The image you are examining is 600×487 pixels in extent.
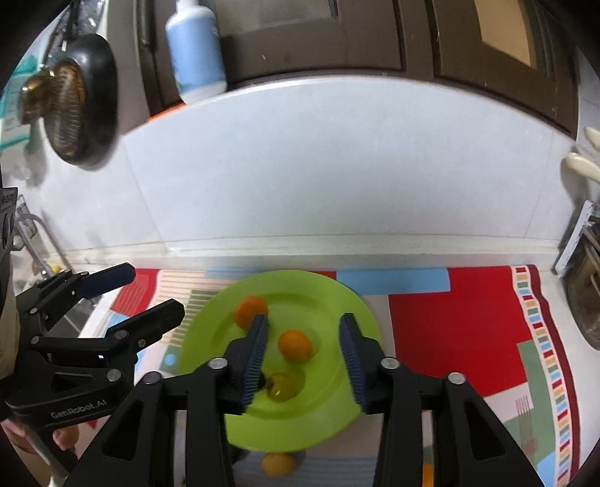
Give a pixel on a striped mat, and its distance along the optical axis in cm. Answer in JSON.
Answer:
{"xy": [458, 318], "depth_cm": 23.0}

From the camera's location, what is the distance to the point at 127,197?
276mm

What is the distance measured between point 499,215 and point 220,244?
1.316 feet

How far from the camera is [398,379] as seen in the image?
0.060 meters

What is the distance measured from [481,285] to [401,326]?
14.2 centimetres

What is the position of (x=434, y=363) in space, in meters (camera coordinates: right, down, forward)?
(0.140, 0.113, 0.199)

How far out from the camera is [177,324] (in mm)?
122

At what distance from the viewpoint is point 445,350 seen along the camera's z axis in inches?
8.16

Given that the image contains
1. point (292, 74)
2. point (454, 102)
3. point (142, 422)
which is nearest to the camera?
point (142, 422)

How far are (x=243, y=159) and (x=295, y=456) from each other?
303 millimetres

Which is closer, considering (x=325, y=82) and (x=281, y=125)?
(x=325, y=82)

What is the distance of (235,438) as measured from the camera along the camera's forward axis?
15.1 centimetres

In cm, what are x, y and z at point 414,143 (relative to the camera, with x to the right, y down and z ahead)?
(11.5, -11.9, 19.8)

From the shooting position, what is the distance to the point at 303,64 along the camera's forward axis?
20.6 cm

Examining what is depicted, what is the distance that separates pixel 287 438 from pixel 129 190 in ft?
1.235

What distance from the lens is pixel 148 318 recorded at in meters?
0.102

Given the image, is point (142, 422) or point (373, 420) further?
point (373, 420)

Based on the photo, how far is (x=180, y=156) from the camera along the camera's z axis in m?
0.231
